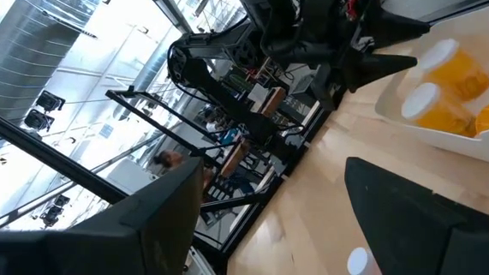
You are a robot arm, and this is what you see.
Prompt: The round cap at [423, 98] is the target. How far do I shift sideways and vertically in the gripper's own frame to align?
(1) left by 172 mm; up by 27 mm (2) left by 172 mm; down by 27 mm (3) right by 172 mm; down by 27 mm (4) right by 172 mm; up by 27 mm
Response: (3)

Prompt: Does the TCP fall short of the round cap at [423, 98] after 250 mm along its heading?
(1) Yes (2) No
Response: (2)

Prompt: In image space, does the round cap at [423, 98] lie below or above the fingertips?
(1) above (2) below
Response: (1)

